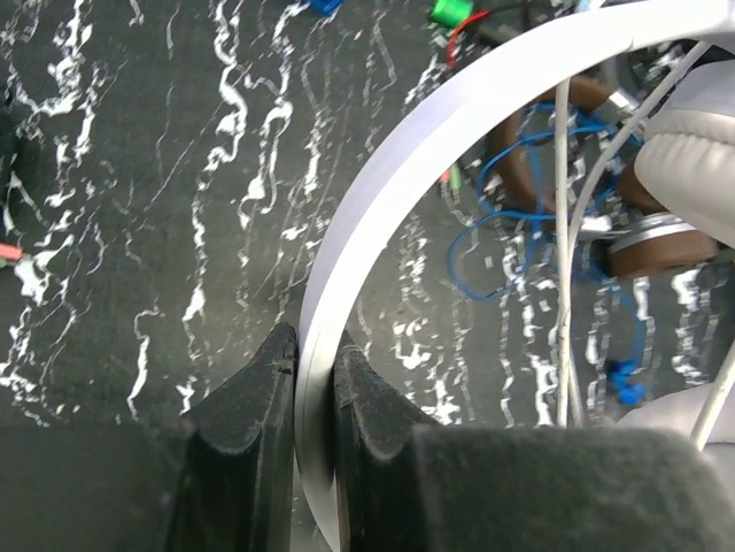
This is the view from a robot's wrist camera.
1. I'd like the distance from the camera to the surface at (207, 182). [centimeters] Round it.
approximately 41 centimeters
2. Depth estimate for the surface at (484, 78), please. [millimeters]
approximately 94 millimeters
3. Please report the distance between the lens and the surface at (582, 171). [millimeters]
approximately 516 millimeters
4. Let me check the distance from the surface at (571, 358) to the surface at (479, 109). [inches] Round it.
approximately 17 inches
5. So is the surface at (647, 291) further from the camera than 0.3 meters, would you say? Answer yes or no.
yes
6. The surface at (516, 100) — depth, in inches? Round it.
approximately 4 inches
